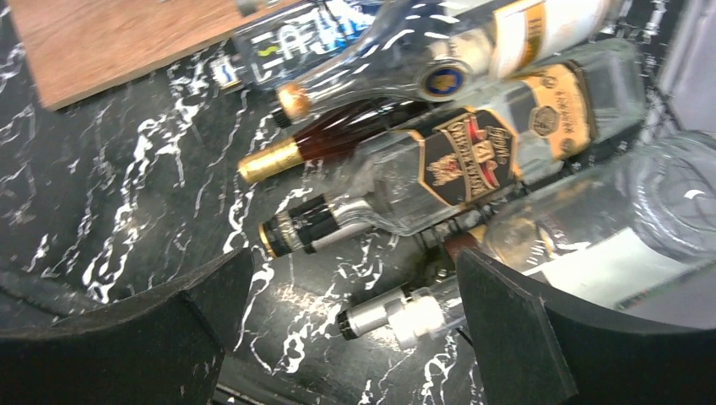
required jaw opening for the wine bottle at x=456, y=158 (cm) ... 7
est. length of the wine bottle at x=456, y=158 (cm) ... 28
3D dist the wine bottle at x=456, y=158 to the wooden board at x=98, y=42 (cm) ... 44
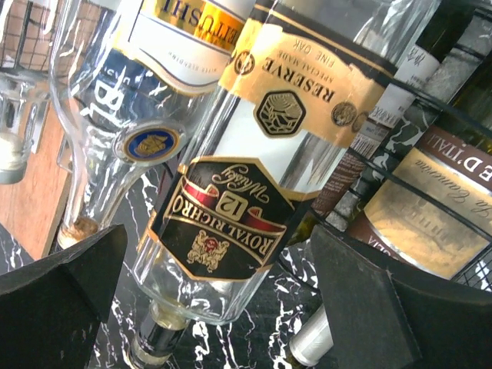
required jaw opening for the gold label at x=292, y=72 (cm) ... 4
est. length of the gold label at x=292, y=72 (cm) ... 6
3D dist the whisky bottle at x=294, y=98 to the gold label at x=292, y=72 (cm) ... 1
